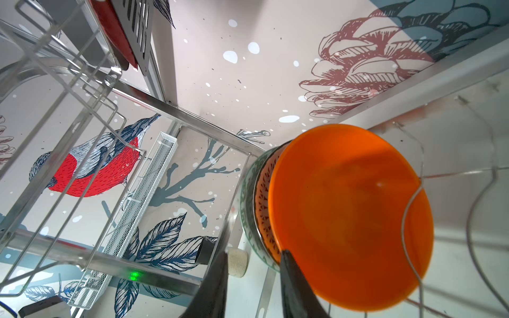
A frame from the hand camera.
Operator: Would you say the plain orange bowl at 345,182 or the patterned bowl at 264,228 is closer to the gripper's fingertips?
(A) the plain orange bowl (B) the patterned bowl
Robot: B
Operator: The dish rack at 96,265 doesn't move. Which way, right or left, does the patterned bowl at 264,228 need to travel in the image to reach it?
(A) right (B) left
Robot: B
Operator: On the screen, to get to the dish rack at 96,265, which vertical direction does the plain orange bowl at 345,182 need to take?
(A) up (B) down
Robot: B
